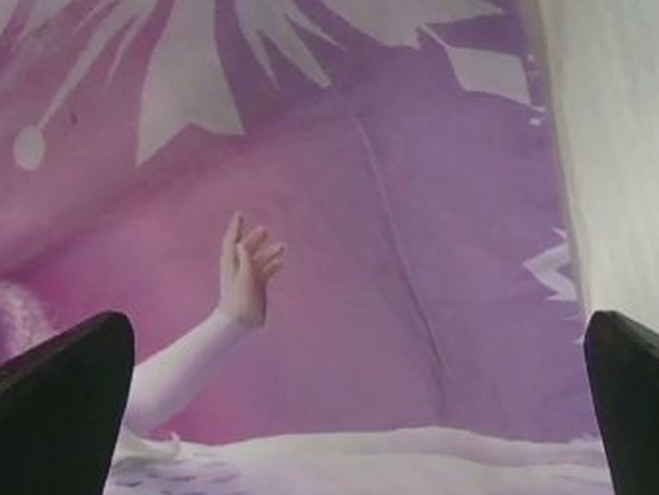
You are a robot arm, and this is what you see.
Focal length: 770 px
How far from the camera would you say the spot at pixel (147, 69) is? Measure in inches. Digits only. 7.7
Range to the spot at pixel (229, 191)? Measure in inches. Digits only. 8.6
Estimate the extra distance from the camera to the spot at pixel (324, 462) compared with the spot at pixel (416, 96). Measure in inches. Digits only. 4.7
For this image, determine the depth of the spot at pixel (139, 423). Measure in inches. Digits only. 12.4
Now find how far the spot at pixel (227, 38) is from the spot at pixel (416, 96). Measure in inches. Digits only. 1.9
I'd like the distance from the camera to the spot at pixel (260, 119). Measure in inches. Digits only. 7.8
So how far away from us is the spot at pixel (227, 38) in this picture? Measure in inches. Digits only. 7.3
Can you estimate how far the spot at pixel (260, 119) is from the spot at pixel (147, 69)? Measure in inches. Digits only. 1.2
